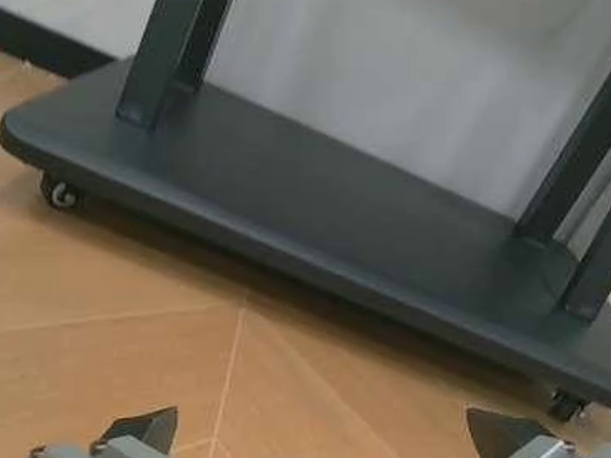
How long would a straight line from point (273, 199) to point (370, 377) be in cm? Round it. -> Best guess: 20 cm.
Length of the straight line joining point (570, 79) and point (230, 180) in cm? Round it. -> I'd say 59 cm.
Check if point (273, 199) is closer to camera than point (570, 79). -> yes
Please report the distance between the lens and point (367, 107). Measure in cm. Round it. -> It's 99 cm away.
